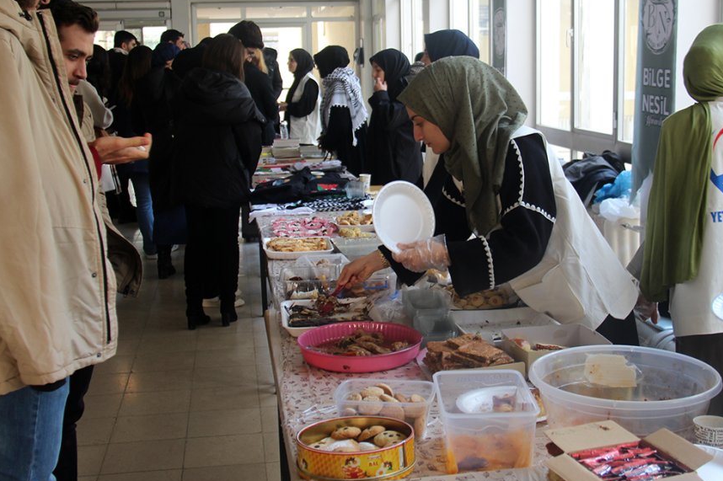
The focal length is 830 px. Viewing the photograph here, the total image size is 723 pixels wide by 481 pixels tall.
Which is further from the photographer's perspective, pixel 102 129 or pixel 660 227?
pixel 102 129

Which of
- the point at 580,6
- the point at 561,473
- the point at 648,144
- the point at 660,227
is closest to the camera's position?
the point at 561,473

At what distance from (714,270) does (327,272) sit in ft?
4.13

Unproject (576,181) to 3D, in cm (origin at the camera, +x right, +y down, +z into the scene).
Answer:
(119, -32, 453)

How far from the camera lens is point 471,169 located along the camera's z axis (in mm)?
2148

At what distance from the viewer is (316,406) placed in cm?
175

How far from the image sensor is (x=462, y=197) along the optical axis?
94.8 inches

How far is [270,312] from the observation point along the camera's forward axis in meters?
2.45

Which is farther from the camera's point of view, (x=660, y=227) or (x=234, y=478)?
(x=234, y=478)

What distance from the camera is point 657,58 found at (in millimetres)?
4084

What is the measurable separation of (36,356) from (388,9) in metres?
11.6

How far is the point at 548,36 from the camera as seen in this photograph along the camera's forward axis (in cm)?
668

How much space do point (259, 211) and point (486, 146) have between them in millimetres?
2334

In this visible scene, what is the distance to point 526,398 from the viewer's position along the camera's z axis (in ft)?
4.92

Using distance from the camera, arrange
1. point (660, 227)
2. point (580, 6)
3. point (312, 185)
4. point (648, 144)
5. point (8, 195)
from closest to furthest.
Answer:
point (8, 195)
point (660, 227)
point (648, 144)
point (312, 185)
point (580, 6)

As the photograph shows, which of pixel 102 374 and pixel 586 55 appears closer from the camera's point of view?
pixel 102 374

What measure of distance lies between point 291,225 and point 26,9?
2138mm

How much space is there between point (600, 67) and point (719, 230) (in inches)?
138

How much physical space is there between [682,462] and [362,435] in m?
0.57

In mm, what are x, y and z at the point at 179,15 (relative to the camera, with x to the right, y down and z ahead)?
(-3004, -3716, 13876)

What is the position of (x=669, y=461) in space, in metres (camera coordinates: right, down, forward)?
(0.44, 0.32, 1.18)

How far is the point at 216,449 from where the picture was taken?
349cm

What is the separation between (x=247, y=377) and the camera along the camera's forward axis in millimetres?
4306
